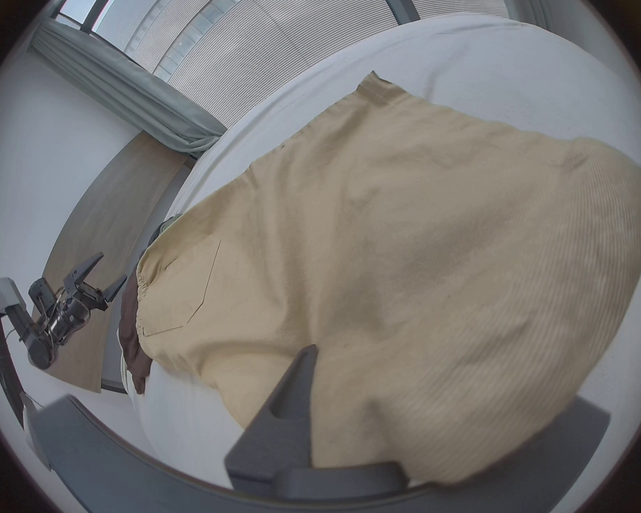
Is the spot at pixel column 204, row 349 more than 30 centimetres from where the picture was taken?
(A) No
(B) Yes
A
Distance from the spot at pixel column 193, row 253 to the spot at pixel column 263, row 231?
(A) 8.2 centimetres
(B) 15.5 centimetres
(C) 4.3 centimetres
B
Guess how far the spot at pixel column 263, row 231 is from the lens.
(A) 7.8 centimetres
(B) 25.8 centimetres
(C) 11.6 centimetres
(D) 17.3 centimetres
D
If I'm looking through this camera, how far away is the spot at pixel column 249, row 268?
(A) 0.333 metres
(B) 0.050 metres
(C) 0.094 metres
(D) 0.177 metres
D
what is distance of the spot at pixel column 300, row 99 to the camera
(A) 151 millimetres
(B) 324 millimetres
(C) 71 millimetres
B
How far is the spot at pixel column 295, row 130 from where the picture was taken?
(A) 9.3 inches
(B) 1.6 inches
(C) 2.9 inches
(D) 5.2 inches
A
